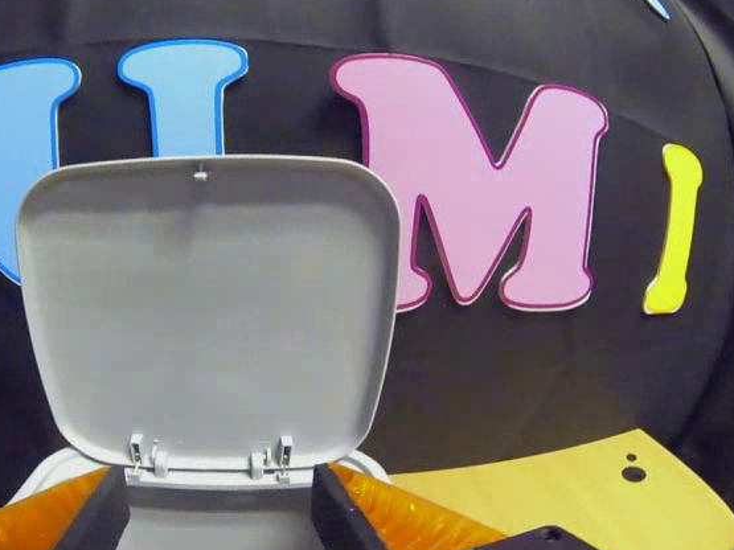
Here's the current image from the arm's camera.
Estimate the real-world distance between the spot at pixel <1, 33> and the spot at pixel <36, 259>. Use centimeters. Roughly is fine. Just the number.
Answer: 39
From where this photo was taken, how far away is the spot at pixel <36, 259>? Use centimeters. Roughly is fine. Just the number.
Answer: 15
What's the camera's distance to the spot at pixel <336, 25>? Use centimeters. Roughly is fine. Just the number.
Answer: 36
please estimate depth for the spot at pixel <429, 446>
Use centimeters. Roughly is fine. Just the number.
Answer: 57
